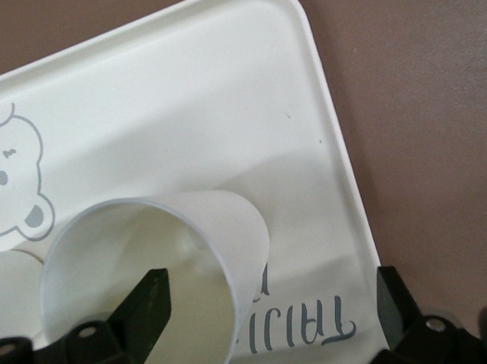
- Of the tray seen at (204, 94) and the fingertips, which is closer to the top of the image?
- the tray seen at (204, 94)
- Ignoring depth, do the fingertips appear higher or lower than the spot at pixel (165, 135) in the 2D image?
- lower
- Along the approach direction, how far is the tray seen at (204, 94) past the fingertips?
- 5.1 centimetres
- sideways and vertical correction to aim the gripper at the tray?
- 4.1 centimetres left, then 8.2 centimetres up
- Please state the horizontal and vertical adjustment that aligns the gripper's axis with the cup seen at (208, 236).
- 2.1 centimetres left, then 3.1 centimetres up
